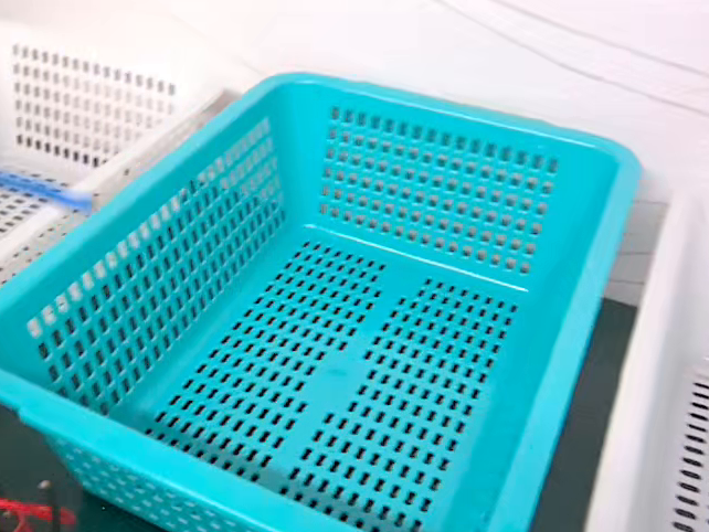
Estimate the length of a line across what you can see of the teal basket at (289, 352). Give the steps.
True size ≈ 25.9 cm
Edge pixels: (57, 244), (566, 410)
Size in the image = sqrt((566 - 57)^2 + (410 - 244)^2) = 535 px
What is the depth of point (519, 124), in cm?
49.3
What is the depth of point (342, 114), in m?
0.540
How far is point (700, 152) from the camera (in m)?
0.472
